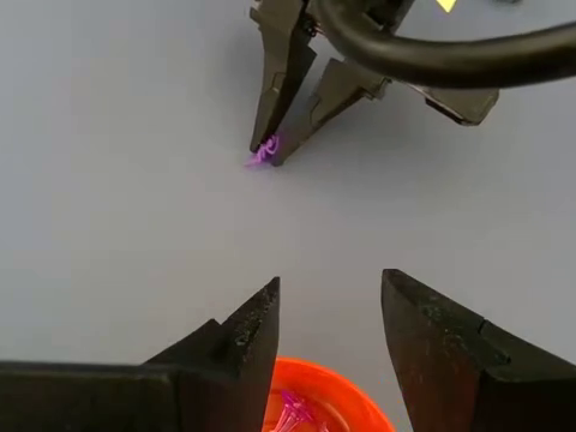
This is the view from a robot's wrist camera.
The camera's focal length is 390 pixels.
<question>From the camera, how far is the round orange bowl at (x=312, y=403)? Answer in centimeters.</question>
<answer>about 19.8 centimetres</answer>
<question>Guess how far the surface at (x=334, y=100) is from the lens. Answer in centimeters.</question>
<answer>about 21.1 centimetres</answer>
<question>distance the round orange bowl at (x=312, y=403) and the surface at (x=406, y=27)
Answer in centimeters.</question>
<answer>about 26.5 centimetres</answer>
